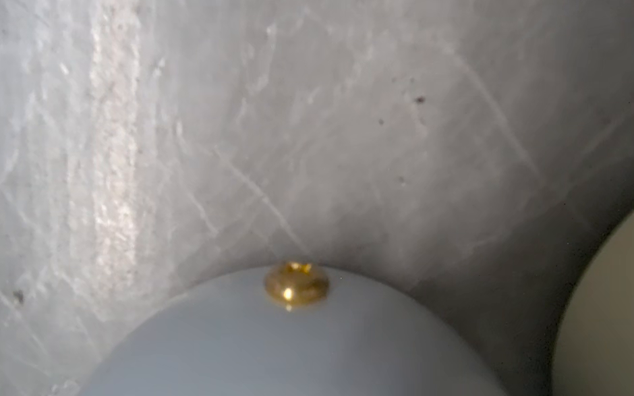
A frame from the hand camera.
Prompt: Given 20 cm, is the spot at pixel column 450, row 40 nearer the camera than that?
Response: yes

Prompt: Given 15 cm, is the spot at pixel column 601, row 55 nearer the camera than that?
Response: yes

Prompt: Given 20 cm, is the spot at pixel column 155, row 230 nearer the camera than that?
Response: yes

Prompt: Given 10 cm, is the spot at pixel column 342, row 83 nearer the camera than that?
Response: yes

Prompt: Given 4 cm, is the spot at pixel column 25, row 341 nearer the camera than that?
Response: no

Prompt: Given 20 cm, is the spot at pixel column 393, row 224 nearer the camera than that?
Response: yes

